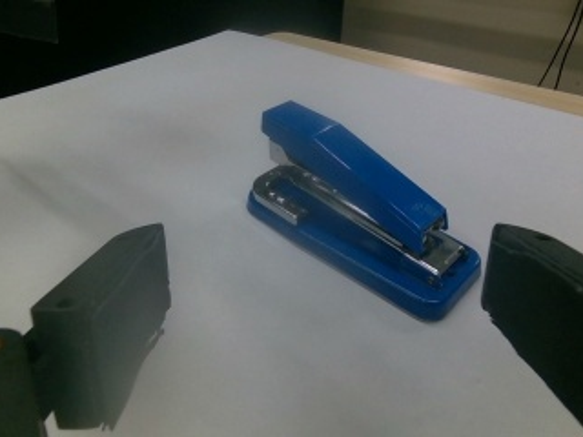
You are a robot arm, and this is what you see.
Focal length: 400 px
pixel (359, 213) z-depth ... 20.1 centimetres
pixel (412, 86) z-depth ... 38.7 centimetres
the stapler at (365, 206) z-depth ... 19.1 centimetres
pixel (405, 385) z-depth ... 15.6 centimetres
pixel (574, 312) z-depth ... 7.0 centimetres
